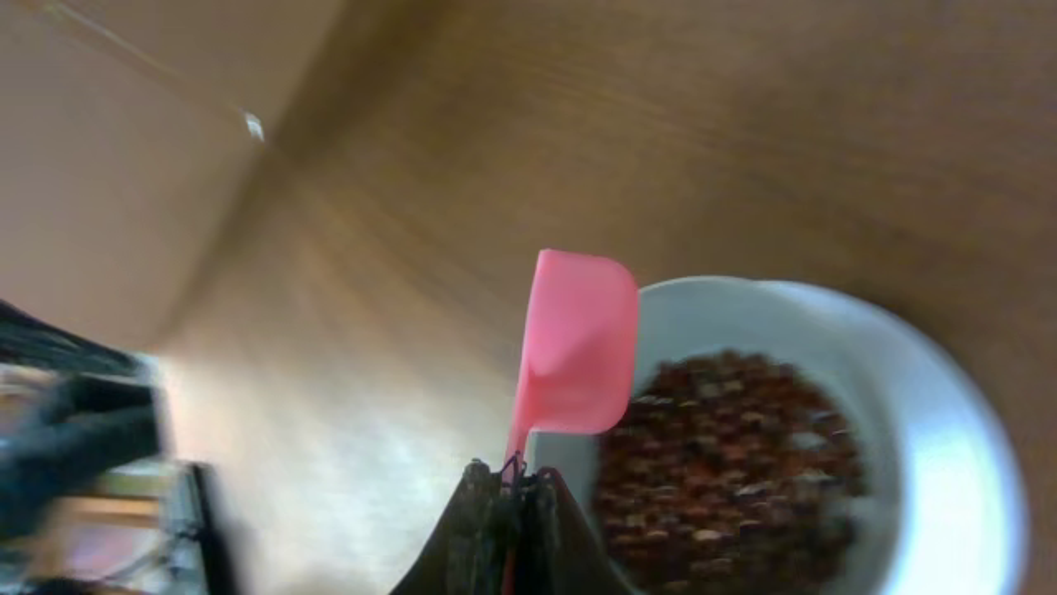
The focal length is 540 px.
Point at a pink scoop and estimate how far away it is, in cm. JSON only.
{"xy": [582, 324], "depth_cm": 11.8}
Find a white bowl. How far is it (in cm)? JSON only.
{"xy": [942, 514], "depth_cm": 15.9}
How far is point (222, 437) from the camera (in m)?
0.587
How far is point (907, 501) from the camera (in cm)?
16.3
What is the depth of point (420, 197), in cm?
48.0
